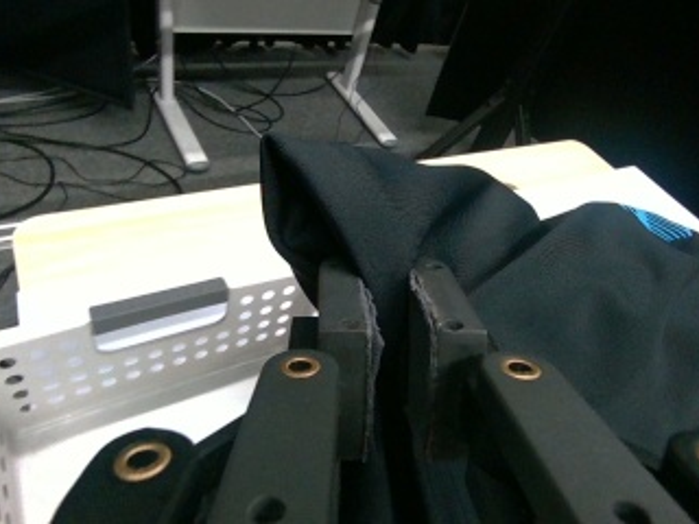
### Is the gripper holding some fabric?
Yes, dark fabric is pinched between its jaws.

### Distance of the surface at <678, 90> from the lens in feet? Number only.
3.7

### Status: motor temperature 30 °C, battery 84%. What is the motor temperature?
The motor temperature is 30 °C.

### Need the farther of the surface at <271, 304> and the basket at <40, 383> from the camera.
surface at <271, 304>

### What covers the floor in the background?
Dark grey carpet with cables

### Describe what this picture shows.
A black two-jawed gripper holds up a piece of dark cloth beside a white perforated basket on a light table, with cables on the floor behind.

